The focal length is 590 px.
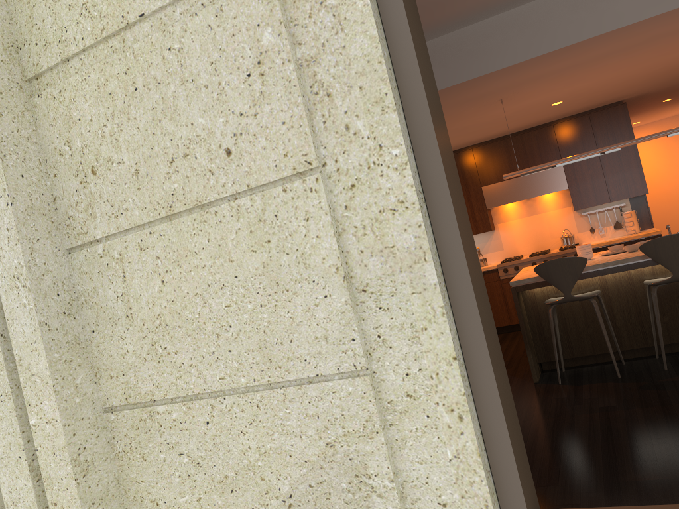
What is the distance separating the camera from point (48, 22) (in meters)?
1.88

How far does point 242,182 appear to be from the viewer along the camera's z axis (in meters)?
1.61

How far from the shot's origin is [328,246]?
152 centimetres

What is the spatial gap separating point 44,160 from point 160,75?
0.55 metres

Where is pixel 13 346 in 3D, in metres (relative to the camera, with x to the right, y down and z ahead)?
(-1.03, 0.29, 1.86)

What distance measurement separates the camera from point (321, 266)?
1.53 meters

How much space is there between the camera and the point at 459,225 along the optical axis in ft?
4.83

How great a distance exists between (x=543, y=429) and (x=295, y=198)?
316cm

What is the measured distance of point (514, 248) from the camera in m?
8.31

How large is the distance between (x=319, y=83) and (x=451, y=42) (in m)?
3.52

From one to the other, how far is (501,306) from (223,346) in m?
6.61

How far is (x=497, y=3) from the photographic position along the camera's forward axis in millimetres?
4296

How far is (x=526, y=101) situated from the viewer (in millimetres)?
6005

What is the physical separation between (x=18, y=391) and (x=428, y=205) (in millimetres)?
1450

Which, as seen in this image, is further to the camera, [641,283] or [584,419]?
[641,283]

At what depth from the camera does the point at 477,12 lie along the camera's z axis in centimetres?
437

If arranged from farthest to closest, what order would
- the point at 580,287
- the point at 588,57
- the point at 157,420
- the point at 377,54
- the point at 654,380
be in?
the point at 580,287
the point at 588,57
the point at 654,380
the point at 157,420
the point at 377,54

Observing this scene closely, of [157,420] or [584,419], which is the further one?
[584,419]

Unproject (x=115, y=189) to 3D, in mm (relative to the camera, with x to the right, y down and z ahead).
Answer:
(-694, -200, 1817)

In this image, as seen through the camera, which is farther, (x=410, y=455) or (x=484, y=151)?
(x=484, y=151)

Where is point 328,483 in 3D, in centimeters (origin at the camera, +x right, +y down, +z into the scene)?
(-3, 62, 158)

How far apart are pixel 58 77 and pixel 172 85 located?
19.2 inches

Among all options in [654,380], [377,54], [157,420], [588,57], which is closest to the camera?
[377,54]
